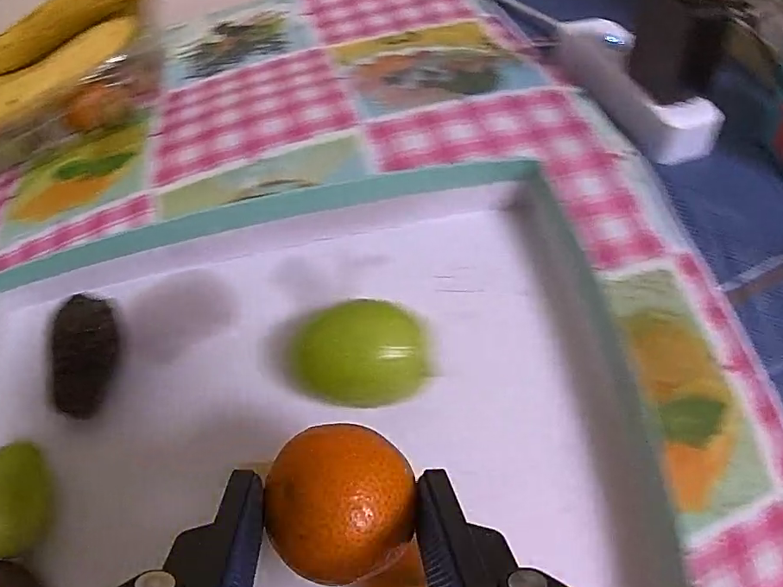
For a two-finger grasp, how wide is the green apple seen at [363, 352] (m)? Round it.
0.05

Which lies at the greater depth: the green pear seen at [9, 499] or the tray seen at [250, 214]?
tray

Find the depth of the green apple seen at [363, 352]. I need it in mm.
175

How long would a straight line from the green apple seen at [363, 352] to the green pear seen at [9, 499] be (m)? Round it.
0.15

